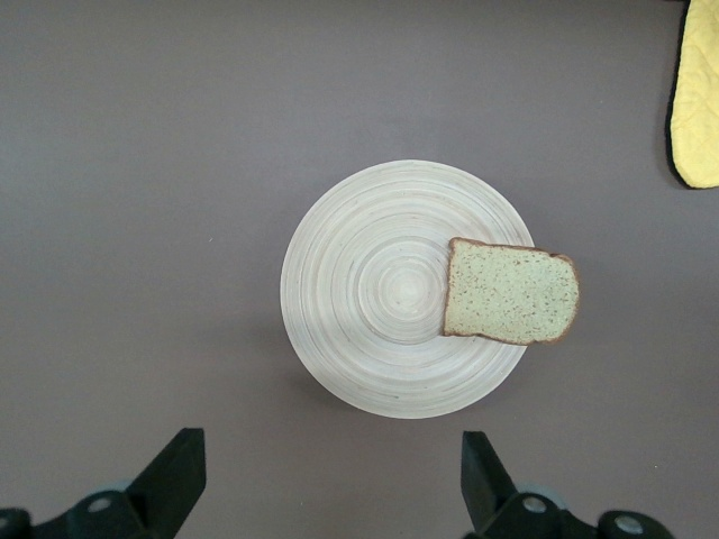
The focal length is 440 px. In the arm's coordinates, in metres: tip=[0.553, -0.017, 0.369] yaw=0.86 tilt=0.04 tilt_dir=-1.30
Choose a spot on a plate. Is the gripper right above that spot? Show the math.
Plate: at (363, 286)
Where the gripper would land: (361, 289)
Offset right in the picture: about 0.002 m
Offset up in the picture: about 0.003 m
Picture right, in the arm's axes = (cos(yaw), sin(yaw)) = (cos(0.86), sin(0.86)) = (0.652, 0.758)
Picture up, in the arm's axes = (-sin(yaw), cos(yaw)) = (-0.758, 0.652)
Move = offset right * picture right + offset up * picture up = 0.002 * (0.652, 0.758) + 0.003 * (-0.758, 0.652) = (-0.001, 0.003) m
Target = tip + move = (0.553, -0.017) + (-0.001, 0.003) = (0.552, -0.014) m
Distance to move = sqrt((-0.001)^2 + 0.003^2) = 0.003 m
Lined up (within 0.02 m)? 0.003 < 0.02, so yes
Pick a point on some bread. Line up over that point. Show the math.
Bread: at (512, 294)
Where the gripper would land: (361, 289)
Offset right in the picture: about 0.168 m
Offset up in the picture: about -0.002 m
Picture right, in the arm's axes = (cos(yaw), sin(yaw)) = (cos(0.86), sin(0.86)) = (0.652, 0.758)
Picture up, in the arm's axes = (-sin(yaw), cos(yaw)) = (-0.758, 0.652)
Move = offset right * picture right + offset up * picture up = 0.168 * (0.652, 0.758) + (-0.002) * (-0.758, 0.652) = (0.111, 0.126) m
Target = tip + move = (0.553, -0.017) + (0.111, 0.126) = (0.664, 0.109) m
Distance to move = sqrt(0.111^2 + 0.126^2) = 0.168 m
Lined up before moving (within 0.02 m)? 0.168 >= 0.02, so no
